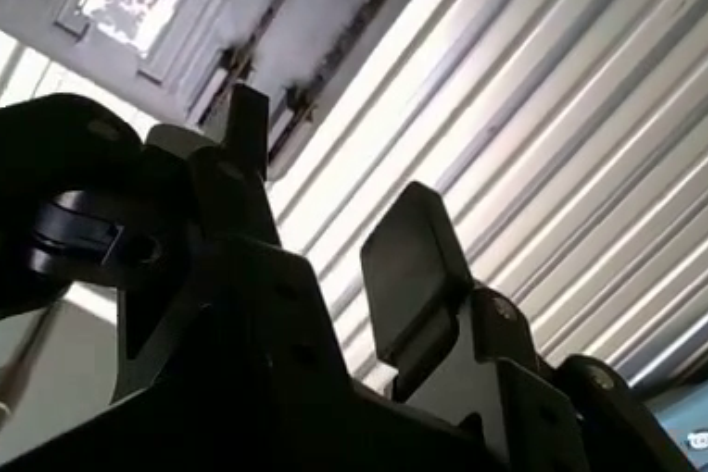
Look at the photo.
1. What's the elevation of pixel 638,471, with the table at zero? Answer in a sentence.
Pixel 638,471 is 273 mm above the table.
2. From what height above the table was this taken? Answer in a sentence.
The lens's height over the table is 347 mm.
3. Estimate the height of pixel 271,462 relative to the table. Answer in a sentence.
Pixel 271,462 is 299 mm above the table.
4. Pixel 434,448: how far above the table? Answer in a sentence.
Relative to the table, the height of pixel 434,448 is 284 mm.
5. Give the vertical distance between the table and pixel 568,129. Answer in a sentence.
Pixel 568,129 is 0 mm above the table.
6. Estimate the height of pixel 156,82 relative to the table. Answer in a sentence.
Relative to the table, the height of pixel 156,82 is 16 mm.
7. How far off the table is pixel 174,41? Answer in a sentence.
Pixel 174,41 is 15 mm above the table.
